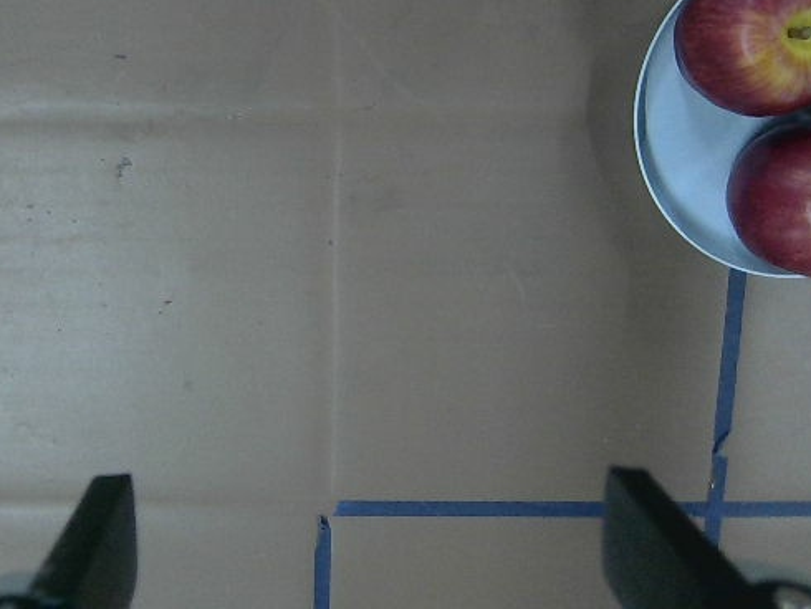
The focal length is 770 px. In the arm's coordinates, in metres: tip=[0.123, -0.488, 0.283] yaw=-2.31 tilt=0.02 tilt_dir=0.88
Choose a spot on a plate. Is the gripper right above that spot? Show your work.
Plate: pixel (689, 138)
Where the gripper would land: (340, 267)
Error right in the image: about 0.191 m
Error up in the image: about 0.071 m
Image right, in the arm's axes = (cos(yaw), sin(yaw)) = (cos(-2.31), sin(-2.31)) = (-0.674, -0.739)
Image up, in the arm's axes = (-sin(yaw), cos(yaw)) = (0.739, -0.674)
Move = error right * image right + error up * image up = 0.191 * (-0.674, -0.739) + 0.071 * (0.739, -0.674) = (-0.076, -0.189) m
Goal = tip + move = (0.123, -0.488) + (-0.076, -0.189) = (0.047, -0.677) m
Length of the move = sqrt((-0.076)^2 + (-0.189)^2) = 0.204 m
Lined up (within 0.02 m)? 0.204 >= 0.02, so no
